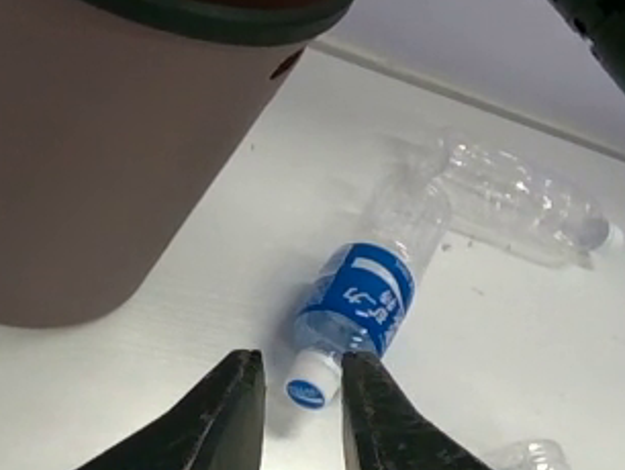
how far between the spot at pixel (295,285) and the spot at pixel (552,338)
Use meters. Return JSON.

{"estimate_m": 0.240}

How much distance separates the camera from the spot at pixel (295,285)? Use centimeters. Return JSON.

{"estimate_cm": 55.9}

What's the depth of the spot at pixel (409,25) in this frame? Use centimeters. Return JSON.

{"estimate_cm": 79.0}

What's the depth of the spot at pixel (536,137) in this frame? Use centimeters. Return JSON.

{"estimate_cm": 84.7}

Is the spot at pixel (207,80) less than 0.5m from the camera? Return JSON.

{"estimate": true}

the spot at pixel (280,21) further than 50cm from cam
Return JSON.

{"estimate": false}

